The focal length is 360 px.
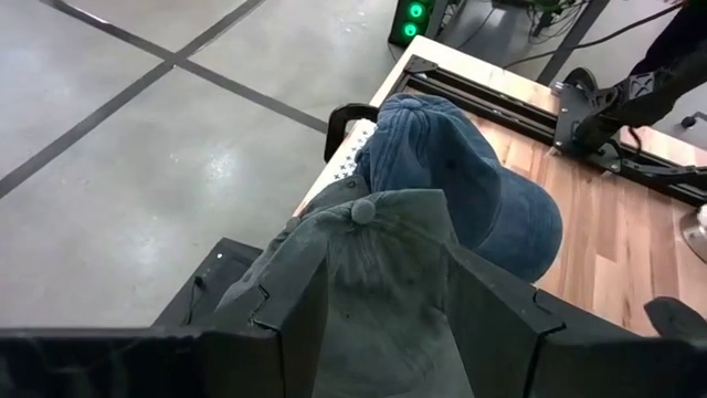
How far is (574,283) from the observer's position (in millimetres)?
536

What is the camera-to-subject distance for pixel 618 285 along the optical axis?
0.544 metres

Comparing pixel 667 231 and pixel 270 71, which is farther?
pixel 270 71

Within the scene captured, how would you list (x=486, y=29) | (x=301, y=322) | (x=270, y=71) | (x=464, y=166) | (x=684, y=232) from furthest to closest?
(x=486, y=29), (x=270, y=71), (x=684, y=232), (x=464, y=166), (x=301, y=322)

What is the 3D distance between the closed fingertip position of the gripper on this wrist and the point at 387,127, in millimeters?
168

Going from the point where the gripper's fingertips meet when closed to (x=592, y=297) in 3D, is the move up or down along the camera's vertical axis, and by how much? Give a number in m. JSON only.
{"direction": "down", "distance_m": 0.124}

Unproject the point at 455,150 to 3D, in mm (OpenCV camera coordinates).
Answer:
(82, -42, 294)

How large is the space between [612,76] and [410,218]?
2.722 metres

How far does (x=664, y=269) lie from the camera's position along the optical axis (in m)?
0.573

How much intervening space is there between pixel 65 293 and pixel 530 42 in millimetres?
2831

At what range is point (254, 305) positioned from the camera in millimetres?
67

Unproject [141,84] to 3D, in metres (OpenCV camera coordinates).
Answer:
(-1.061, -0.581, 1.757)

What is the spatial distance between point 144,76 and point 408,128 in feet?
6.454

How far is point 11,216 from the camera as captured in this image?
131.1 centimetres

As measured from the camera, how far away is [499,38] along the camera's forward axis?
2.355m

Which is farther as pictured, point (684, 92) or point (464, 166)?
point (684, 92)

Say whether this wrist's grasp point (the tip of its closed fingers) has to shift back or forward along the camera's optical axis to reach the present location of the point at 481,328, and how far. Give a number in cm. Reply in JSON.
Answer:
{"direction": "back", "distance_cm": 2.9}

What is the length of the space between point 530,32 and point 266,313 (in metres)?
2.934

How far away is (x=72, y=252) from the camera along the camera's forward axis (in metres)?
1.269

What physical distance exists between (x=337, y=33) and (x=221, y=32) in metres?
0.684

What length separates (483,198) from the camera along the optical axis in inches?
12.12

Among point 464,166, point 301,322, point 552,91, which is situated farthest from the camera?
point 552,91

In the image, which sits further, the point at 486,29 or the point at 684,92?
the point at 486,29

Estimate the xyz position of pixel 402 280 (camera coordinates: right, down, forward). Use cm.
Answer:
(3.2, 5.4, 24.6)

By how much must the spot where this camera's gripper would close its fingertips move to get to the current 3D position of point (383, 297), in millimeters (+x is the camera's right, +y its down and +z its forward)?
(8, 45, 129)

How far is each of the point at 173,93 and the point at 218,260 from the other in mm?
1272

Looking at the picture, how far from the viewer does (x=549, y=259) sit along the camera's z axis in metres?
0.346
